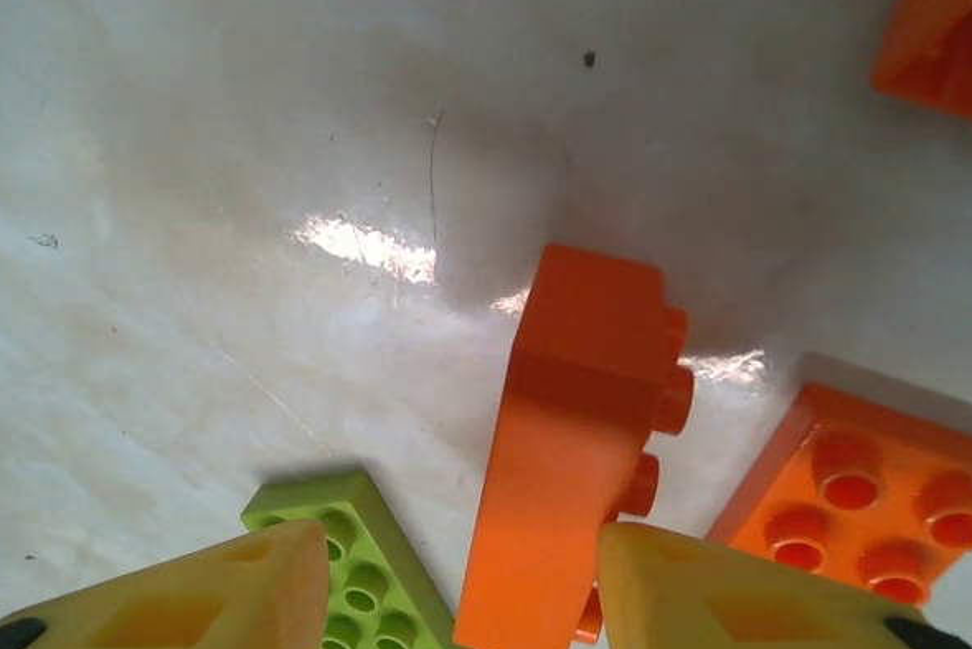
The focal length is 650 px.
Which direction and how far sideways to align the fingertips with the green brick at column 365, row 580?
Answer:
2.2 cm left, more or less.
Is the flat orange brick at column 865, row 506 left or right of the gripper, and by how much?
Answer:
Estimate: 6.0 cm right.
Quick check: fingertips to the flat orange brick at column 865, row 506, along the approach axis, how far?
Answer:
0.5 cm in the pointing direction.
